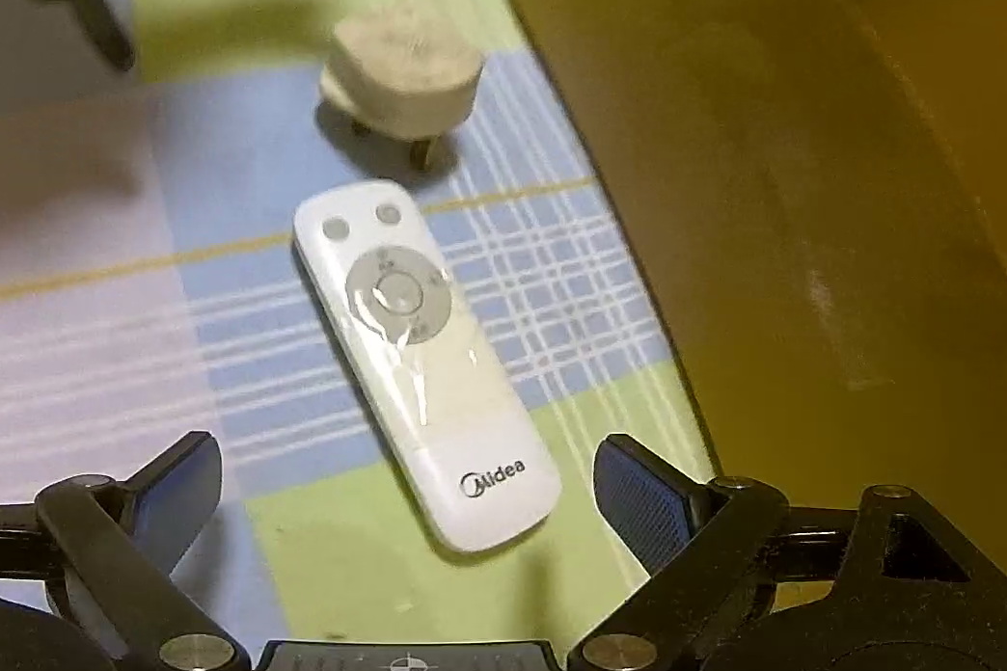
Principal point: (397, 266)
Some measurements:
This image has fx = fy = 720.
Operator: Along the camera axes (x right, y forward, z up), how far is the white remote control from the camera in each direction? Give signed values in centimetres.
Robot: (1.7, 18.6, -4.7)
